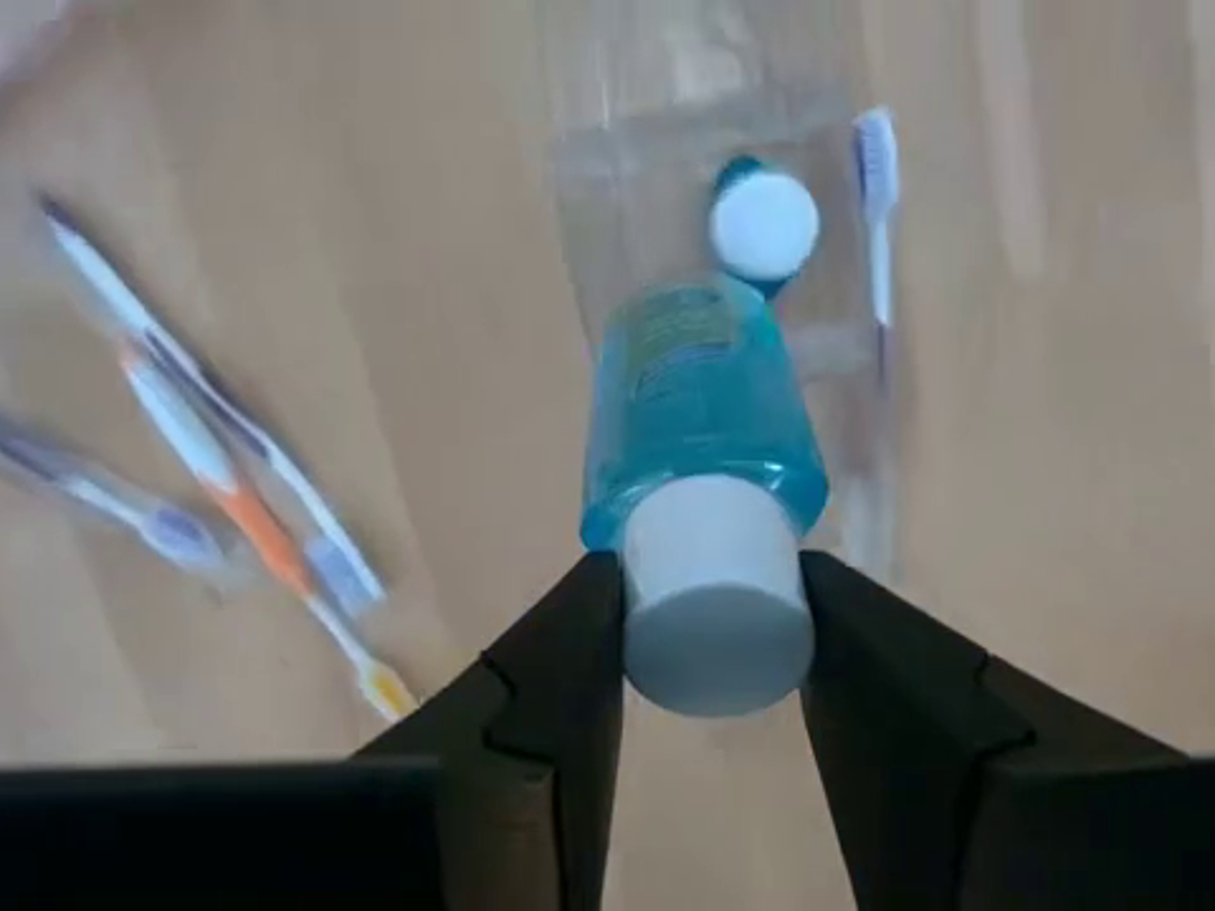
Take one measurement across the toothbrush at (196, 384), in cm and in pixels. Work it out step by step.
Actual size ≈ 18.6 cm
Endpoints: (45, 196), (374, 604)
Apparent size = √((374 - 45)² + (604 - 196)²) = 524 px
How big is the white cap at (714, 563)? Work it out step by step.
Actual size ≈ 2.9 cm
Endpoints: (711, 476), (721, 713)
Apparent size = √((721 - 711)² + (713 - 476)²) = 237 px
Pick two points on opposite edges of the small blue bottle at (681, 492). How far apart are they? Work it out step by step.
Actual size ≈ 3.2 cm
Endpoints: (586, 485), (824, 504)
Apparent size = √((824 - 586)² + (504 - 485)²) = 239 px
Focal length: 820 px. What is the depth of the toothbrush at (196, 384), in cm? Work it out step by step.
Distance from the camera = focal length · actual size / apparent size = 820 · 18.6 / 524 = 29.1 cm
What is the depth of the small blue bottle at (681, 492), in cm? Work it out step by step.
Distance from the camera = focal length · actual size / apparent size = 820 · 3.2 / 239 = 11.0 cm
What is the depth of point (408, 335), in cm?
28.7
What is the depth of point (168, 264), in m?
0.289
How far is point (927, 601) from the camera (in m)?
0.290
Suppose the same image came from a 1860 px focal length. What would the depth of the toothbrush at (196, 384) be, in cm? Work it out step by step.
Distance from the camera = focal length · actual size / apparent size = 1860 · 18.6 / 524 = 66.0 cm
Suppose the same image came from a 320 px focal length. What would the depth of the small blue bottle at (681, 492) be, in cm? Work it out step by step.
Distance from the camera = focal length · actual size / apparent size = 320 · 3.2 / 239 = 4.3 cm
